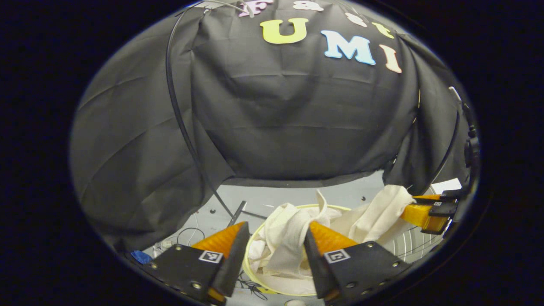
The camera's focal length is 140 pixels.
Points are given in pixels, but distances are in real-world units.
Between the point at <369, 90> and the point at <339, 103>, the distance is 26 centimeters.
Measured from the camera, the point at <175, 132> is 77 centimeters away.
In this image, the depth of the point at <315, 225> is roughly 12 centimeters.
The vector from the point at <284, 71> to the point at <362, 100> has a length of 55 centimeters.
The camera sees the point at <369, 90> at a depth of 64 centimeters.
From the viewpoint of this photo, the point at <362, 100> is 70 centimeters away.
A string stretched from the point at <175, 132> to the point at <315, 225> would measure 99 centimeters.
Seen from the camera, the point at <276, 88> lies at a depth of 76 centimeters.
